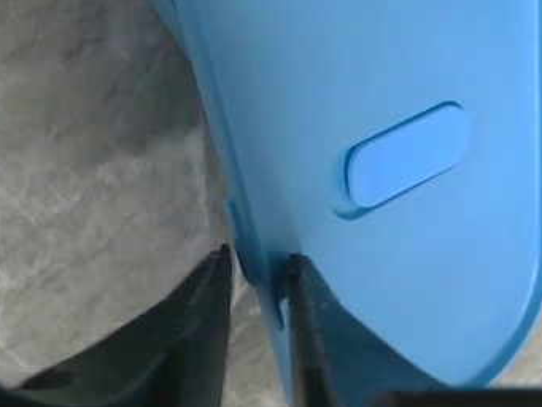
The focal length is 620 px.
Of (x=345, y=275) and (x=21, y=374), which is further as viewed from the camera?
(x=21, y=374)

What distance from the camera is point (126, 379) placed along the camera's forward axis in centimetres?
7.6

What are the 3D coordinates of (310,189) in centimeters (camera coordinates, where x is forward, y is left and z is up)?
(15.0, -1.0, 0.3)

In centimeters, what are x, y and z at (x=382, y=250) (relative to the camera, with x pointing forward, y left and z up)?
(16.9, -3.0, -1.3)

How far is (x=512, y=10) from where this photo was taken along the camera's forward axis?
156mm

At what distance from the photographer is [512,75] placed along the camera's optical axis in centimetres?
16.5

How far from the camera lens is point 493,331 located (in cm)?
20.7

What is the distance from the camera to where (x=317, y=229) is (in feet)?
0.509

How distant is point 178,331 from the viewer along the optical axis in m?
0.097

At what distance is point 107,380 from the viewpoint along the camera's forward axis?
7.5 cm

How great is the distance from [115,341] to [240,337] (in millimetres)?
147

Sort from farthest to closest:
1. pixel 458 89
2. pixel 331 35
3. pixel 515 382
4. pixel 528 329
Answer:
pixel 515 382
pixel 528 329
pixel 458 89
pixel 331 35

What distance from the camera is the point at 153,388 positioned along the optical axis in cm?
7.8

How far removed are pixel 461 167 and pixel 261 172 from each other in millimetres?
62

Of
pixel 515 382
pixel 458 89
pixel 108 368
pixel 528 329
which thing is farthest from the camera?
pixel 515 382

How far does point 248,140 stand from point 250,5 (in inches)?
1.14

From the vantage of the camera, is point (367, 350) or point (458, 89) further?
point (458, 89)

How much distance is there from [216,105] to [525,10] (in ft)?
0.285

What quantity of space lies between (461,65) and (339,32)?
0.038 meters

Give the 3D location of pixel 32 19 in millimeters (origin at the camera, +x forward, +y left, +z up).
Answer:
(154, 59, 46)

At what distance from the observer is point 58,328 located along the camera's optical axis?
0.200m

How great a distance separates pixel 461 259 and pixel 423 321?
0.87 inches

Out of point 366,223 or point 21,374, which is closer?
point 366,223
